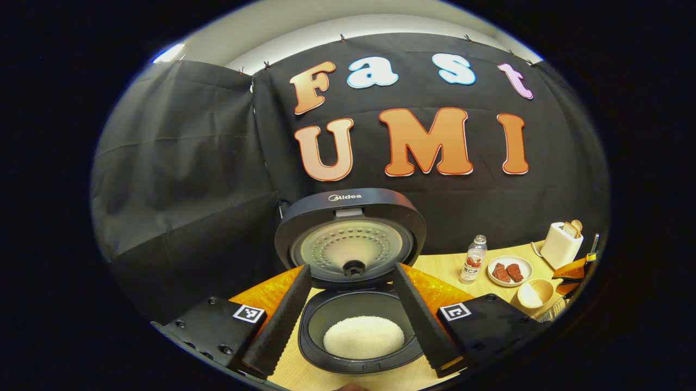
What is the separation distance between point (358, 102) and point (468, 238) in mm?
864

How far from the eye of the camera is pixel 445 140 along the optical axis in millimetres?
572

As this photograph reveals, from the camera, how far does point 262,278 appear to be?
0.83 m

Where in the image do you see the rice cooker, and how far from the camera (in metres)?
(348,320), 0.319 metres

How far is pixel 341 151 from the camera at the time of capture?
0.79 meters

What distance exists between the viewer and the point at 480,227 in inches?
23.33

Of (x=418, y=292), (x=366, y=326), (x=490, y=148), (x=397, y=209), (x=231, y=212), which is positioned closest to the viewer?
(x=418, y=292)

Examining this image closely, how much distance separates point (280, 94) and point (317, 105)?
1.100 feet

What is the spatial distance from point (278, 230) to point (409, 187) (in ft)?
1.99

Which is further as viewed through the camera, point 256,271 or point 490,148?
point 256,271

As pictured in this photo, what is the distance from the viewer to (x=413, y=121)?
0.60m

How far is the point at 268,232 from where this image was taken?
36.80 inches

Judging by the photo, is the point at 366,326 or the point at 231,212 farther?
the point at 231,212

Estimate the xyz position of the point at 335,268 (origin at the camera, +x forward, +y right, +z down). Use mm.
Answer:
(315, -25, 157)

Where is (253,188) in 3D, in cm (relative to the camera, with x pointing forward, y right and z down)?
(85.5, -51.6, -5.8)

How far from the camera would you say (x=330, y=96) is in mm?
740

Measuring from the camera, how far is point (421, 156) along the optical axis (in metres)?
0.63

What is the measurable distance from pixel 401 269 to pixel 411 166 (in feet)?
2.01
